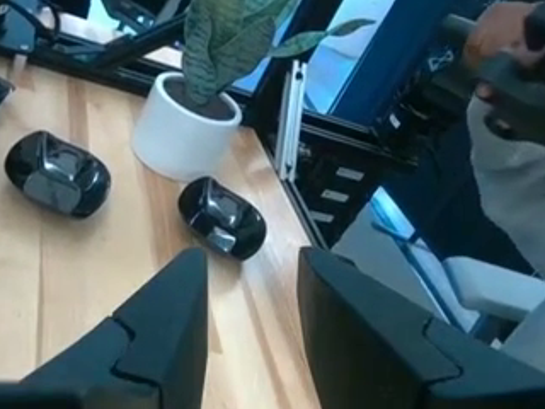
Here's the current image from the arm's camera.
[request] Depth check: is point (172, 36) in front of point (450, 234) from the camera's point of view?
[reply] Yes
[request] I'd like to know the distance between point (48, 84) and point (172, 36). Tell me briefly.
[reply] They're about 15.6 cm apart.
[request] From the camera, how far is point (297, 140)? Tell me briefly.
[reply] Approximately 69.7 cm.
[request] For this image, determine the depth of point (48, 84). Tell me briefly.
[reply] Its depth is about 57.4 cm.
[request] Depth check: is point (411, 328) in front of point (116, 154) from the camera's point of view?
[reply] Yes
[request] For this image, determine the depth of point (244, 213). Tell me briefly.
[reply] Maybe 50.3 cm.
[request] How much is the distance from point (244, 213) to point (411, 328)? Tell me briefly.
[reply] About 43.1 cm.
